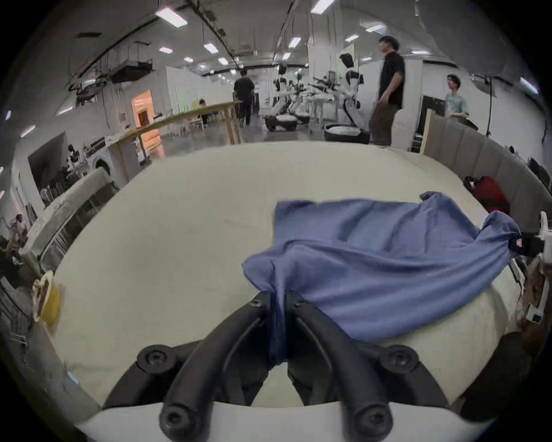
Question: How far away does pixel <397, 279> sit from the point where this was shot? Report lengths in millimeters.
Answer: 167mm

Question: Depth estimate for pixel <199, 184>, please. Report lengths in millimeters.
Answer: 524mm

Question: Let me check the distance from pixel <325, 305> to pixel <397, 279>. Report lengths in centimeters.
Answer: 10.6cm

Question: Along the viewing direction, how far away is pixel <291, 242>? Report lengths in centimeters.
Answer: 21.8cm

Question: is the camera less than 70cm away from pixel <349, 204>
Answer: yes

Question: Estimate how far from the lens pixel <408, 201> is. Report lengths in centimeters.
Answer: 39.3cm

